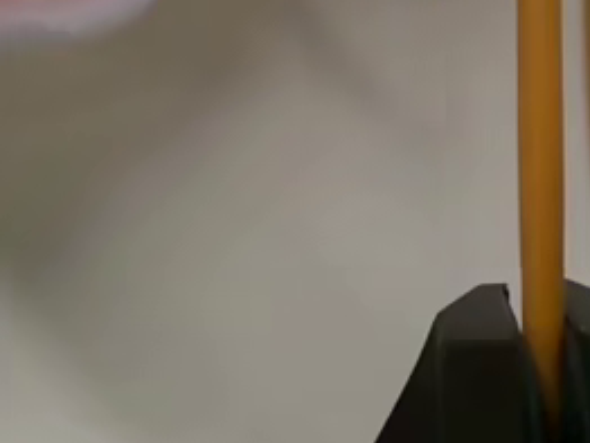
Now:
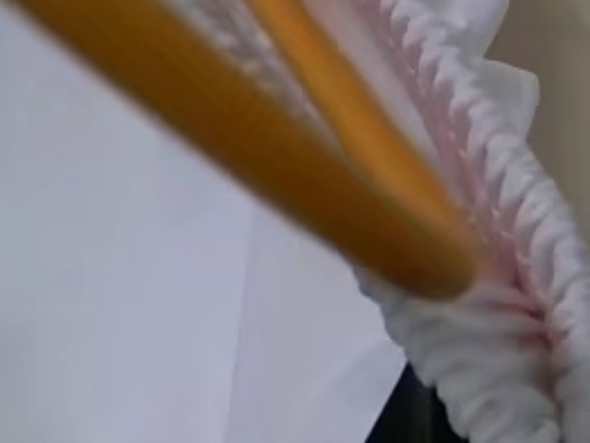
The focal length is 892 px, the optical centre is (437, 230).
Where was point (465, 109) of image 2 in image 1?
moved
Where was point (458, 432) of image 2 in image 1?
moved
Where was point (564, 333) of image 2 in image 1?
moved
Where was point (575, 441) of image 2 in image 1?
moved
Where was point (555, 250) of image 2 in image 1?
moved
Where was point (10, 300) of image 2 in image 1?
out of view
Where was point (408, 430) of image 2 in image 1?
on the gripper
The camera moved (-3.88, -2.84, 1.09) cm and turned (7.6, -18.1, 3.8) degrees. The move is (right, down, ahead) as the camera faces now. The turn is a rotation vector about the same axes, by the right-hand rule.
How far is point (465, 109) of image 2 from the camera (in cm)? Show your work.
Same point in image 1: it moved, so can't triangulate
Depth ≈ 7.4 cm
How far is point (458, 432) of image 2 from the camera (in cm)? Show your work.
Same point in image 1: it moved, so can't triangulate
Depth ≈ 6.3 cm
